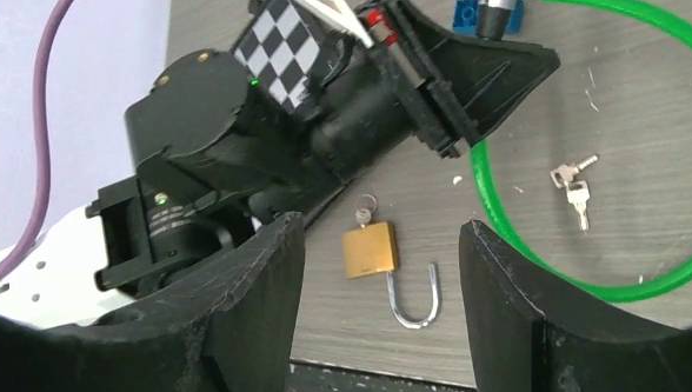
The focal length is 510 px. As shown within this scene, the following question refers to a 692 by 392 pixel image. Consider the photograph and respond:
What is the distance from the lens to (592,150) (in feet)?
1.33

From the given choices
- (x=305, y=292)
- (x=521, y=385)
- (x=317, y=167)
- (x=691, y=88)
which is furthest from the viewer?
(x=305, y=292)

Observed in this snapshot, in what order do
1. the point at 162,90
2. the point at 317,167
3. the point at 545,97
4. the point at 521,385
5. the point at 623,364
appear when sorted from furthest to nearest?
1. the point at 545,97
2. the point at 317,167
3. the point at 162,90
4. the point at 521,385
5. the point at 623,364

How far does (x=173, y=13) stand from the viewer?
3.011 feet

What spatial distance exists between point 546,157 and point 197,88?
31.2 cm

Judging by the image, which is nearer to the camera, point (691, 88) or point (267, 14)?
point (691, 88)

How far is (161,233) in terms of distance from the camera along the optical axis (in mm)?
295

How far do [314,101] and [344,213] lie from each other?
0.988 ft

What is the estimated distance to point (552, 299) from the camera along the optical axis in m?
0.08

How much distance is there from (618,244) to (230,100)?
1.046ft

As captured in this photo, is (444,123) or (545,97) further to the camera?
(545,97)

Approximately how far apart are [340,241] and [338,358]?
12.7 cm

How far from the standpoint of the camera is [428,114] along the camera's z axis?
0.914ft

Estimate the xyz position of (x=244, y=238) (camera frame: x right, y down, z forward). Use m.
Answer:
(-0.059, 0.024, 0.306)

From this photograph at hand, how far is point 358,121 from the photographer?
0.28 m

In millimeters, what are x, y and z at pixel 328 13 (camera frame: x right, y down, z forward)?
(-9, -95, 263)

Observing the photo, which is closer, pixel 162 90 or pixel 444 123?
pixel 162 90

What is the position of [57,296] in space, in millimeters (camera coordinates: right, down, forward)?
(-156, 54, 292)

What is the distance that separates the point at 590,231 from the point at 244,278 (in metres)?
0.37

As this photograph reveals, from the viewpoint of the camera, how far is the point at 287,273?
0.410 feet

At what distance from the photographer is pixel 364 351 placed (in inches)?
21.42

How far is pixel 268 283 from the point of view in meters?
0.11
